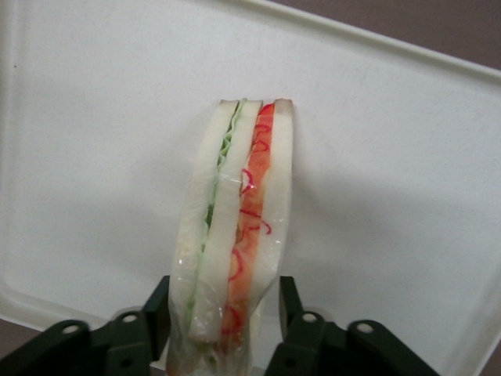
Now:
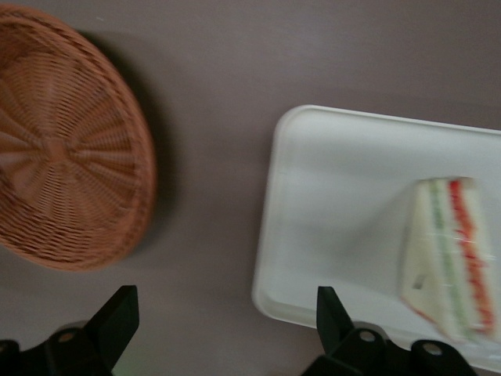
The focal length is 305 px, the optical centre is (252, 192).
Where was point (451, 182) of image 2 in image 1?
[263, 106]
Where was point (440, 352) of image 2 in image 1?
on the gripper
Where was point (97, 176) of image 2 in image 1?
out of view
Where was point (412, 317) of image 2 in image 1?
hidden
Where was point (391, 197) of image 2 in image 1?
[184, 128]
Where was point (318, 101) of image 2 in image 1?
out of view
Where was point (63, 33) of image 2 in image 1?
out of view
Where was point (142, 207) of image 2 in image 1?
out of view
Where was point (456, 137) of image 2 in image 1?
[278, 36]
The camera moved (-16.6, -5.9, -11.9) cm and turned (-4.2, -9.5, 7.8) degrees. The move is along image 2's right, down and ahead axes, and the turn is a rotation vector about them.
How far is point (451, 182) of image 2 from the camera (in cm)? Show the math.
Same point in image 1: (263, 106)
Lens distortion: small
Corrected for the turn = (263, 106) rotated by (4.2, 9.5, -7.8) degrees = (301, 75)
Disparity in x = 301 - 451 = -150 px
Pixels from centre = 301 - 252 = 49 px
Depth = (focal length * move right - pixels from centre * move ahead) / disparity = (305 * (-16.6) - 49 * (-11.9)) / (-150) = (-5063 - (-583.1)) / (-150) = -4479.9 / (-150) = 29.9 cm
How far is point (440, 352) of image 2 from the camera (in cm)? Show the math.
Same point in image 1: it moves with the camera, so can't triangulate
Depth by eye ≈ 9.2 cm
